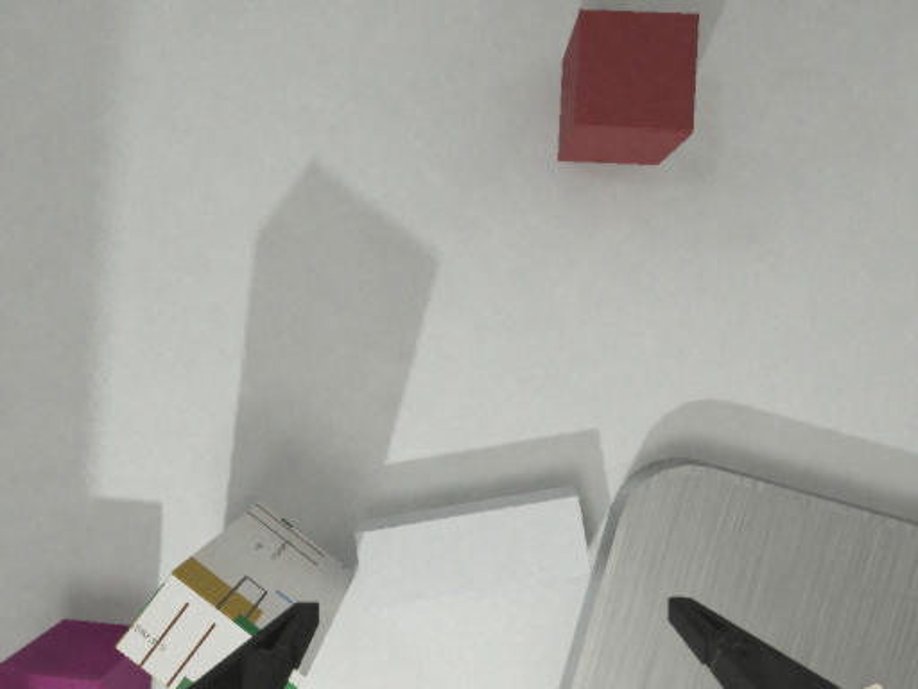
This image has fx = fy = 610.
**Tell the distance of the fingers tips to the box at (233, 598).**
Distance is 133 millimeters.

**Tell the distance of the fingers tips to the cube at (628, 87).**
Distance is 224 millimeters.

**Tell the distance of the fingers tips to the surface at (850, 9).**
Distance is 353 millimeters.

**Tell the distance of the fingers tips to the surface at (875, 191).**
Distance is 306 millimeters.

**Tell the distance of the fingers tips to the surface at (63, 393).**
Distance is 285 millimeters.

